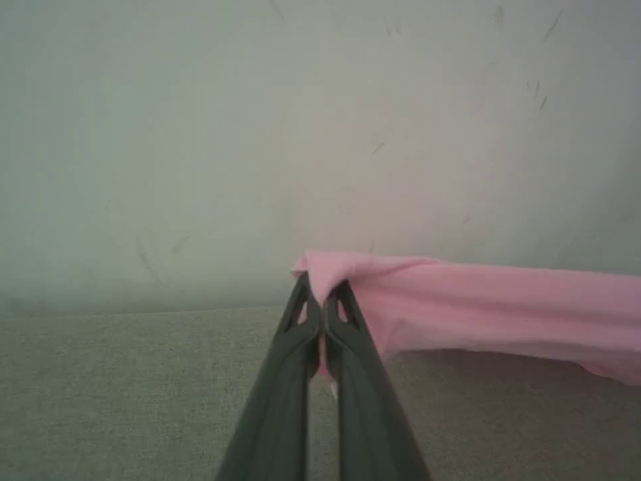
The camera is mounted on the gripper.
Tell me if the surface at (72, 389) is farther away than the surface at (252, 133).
No
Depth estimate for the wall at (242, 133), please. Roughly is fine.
The depth is 303 millimetres.
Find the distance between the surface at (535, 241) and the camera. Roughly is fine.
Maybe 441 millimetres.
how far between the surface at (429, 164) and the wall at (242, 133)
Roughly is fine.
They're about 203 millimetres apart.
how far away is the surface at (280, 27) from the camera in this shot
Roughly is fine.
Roughly 269 millimetres from the viewpoint.
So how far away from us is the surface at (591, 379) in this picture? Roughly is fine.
The depth is 275 millimetres.
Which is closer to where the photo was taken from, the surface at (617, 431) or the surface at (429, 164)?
Should be the surface at (617, 431).
